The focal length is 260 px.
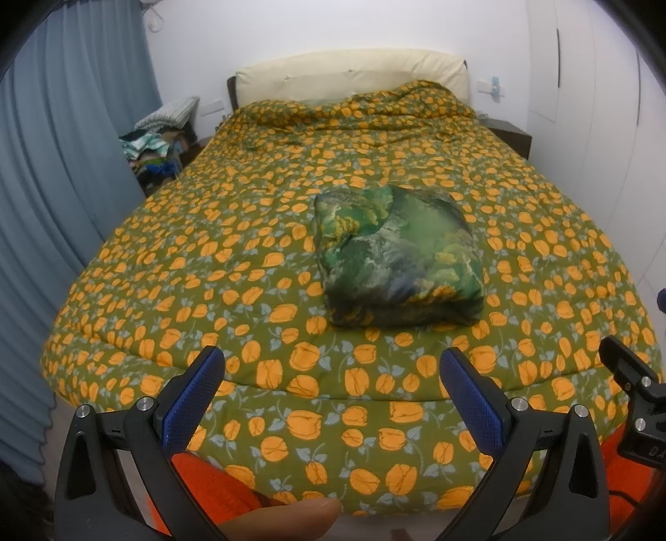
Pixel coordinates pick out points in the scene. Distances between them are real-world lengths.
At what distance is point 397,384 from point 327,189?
585 millimetres

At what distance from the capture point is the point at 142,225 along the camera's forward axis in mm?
785

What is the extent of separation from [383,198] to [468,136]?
3.370 ft

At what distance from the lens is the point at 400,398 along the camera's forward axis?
0.32 meters

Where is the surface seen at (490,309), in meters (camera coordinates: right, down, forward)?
(0.282, 0.060, 0.389)

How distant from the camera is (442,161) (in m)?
0.83

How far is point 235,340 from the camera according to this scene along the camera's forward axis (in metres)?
0.41

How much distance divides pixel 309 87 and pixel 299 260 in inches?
57.24

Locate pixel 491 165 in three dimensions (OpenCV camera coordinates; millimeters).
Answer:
(627, -431, 791)

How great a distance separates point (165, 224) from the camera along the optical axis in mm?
758

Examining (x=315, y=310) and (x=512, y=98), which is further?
(x=512, y=98)

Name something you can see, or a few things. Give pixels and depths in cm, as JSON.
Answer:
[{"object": "bed", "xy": [291, 416], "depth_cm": 31.1}]

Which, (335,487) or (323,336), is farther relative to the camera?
(323,336)

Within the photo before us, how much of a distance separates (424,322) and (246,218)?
1.775 ft

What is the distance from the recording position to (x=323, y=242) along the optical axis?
40.0 centimetres

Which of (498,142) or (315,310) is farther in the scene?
(498,142)

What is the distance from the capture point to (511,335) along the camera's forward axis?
34.5cm

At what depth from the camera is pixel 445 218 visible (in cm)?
41.6
